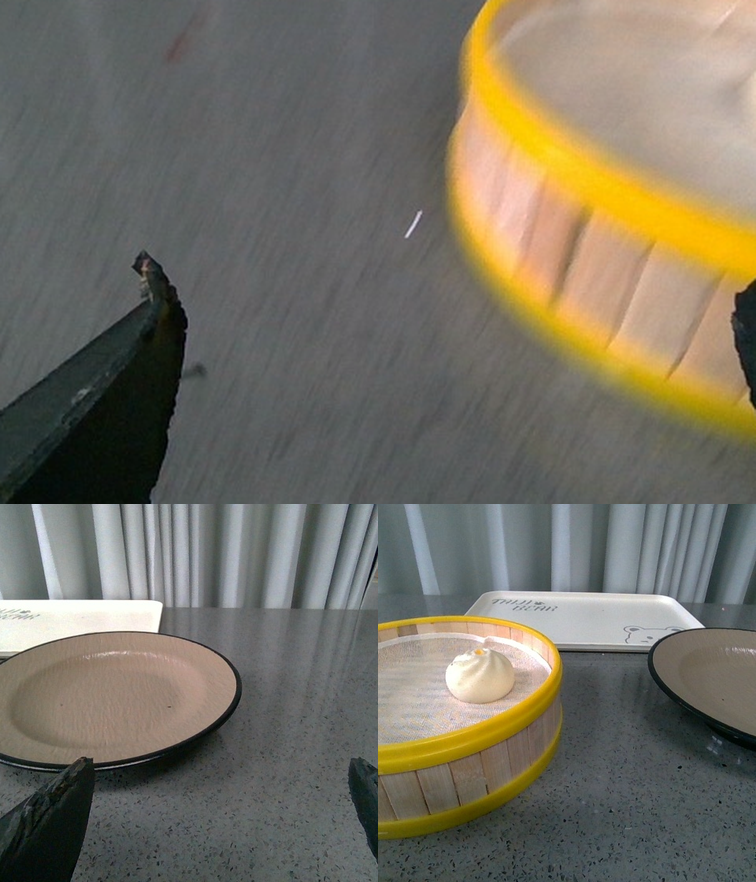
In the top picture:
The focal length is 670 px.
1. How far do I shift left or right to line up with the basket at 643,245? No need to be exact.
Measured sideways from the fingers, the position of the basket at 643,245 is 6 cm to the right.
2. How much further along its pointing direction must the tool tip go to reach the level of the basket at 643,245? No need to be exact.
Measured along the approach axis, the fingertips are short of the basket at 643,245 by 6 cm.
